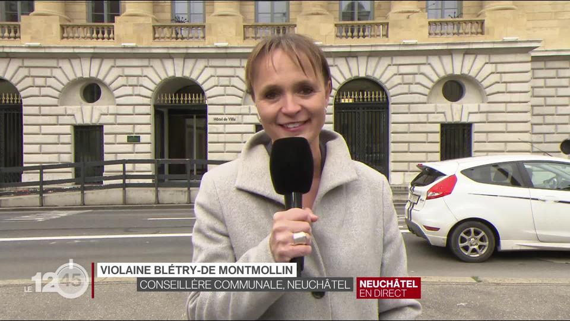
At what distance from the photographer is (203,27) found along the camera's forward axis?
2030 cm

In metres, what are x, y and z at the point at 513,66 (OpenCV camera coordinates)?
(10.38, -4.25, 18.81)

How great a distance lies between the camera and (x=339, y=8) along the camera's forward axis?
21172mm

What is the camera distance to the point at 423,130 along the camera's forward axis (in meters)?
19.2

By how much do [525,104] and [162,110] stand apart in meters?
17.3

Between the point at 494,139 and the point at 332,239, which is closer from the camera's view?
the point at 332,239

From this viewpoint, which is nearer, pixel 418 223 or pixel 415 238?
pixel 418 223

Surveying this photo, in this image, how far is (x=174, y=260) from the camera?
6.70 meters

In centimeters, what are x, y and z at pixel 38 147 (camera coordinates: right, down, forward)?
(-1171, -63, 1964)

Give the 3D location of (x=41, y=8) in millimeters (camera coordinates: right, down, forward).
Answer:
(-11828, -7391, 20078)

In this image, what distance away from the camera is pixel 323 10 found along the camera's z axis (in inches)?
794

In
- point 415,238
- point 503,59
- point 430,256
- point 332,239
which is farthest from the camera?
point 503,59

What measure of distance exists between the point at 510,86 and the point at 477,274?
15724 mm

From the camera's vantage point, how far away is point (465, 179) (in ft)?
22.9

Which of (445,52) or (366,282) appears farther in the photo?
(445,52)

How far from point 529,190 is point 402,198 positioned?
29.7 feet

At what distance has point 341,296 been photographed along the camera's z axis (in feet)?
5.10

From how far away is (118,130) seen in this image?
772 inches

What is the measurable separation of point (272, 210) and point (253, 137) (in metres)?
0.37

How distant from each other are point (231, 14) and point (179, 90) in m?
4.94

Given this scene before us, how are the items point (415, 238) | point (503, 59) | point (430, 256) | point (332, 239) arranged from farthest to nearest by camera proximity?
1. point (503, 59)
2. point (415, 238)
3. point (430, 256)
4. point (332, 239)

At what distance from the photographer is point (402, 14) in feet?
64.1

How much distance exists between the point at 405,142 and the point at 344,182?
1848 centimetres
